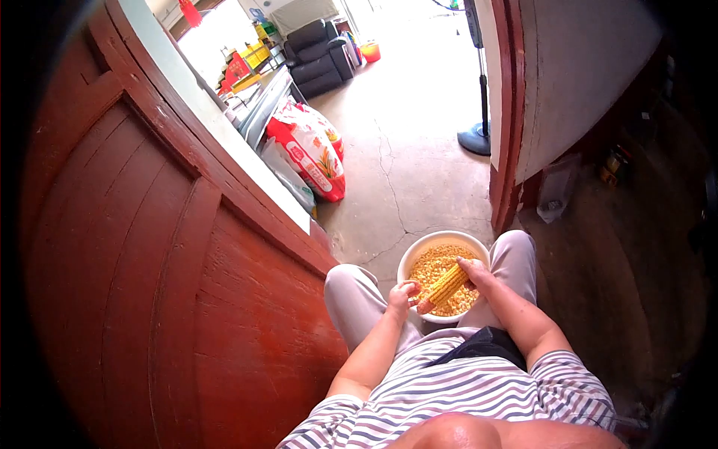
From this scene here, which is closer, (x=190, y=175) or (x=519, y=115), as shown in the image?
(x=190, y=175)

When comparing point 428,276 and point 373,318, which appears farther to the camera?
point 428,276

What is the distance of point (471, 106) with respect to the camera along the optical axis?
5.762ft

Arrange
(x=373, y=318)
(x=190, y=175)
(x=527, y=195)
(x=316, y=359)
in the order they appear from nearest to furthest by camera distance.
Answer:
1. (x=190, y=175)
2. (x=373, y=318)
3. (x=316, y=359)
4. (x=527, y=195)

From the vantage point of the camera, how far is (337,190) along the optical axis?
1.35m

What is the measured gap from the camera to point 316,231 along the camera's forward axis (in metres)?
1.08

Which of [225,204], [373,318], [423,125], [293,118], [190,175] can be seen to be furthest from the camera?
[423,125]

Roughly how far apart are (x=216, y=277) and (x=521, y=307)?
612 millimetres

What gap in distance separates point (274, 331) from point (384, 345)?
0.27m

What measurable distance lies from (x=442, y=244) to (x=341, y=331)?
430 mm

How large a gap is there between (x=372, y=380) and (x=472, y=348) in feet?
0.65

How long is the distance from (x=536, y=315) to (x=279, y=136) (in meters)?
1.15

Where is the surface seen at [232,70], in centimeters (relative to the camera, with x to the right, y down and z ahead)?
(-160.7, -179.4, 184.4)

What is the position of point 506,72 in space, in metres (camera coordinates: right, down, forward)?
(0.344, -0.387, 0.411)

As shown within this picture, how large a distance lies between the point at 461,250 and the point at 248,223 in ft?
2.09

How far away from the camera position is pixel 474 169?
3.951 ft

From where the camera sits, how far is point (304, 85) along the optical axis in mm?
2526

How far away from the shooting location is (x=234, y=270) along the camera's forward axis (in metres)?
0.43

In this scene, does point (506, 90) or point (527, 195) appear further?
point (527, 195)

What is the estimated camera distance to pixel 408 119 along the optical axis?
66.25 inches

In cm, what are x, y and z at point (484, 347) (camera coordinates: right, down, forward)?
(20.4, 22.0, 33.3)

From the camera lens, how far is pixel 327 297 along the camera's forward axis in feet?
1.87

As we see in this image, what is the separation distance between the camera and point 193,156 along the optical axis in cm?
37.0
